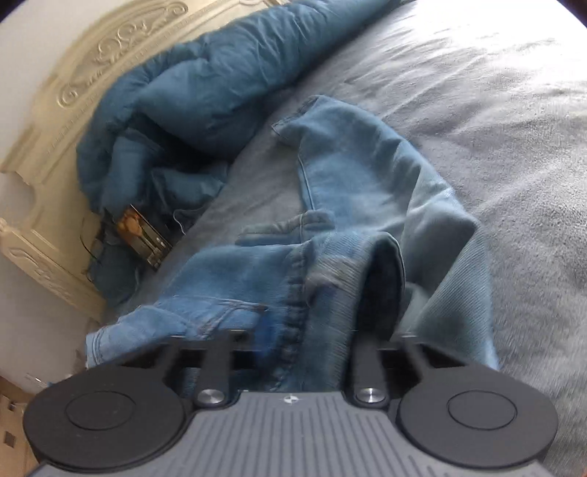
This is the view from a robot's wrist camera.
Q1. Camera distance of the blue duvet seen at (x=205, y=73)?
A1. About 48.6 centimeters.

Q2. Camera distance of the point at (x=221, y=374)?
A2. About 6.6 centimeters.

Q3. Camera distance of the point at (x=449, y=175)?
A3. About 16.4 centimeters.

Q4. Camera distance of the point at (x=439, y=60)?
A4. About 26.1 centimeters.

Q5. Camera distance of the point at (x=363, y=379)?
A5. About 6.7 centimeters.

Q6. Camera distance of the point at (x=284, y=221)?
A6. About 27.5 centimeters.

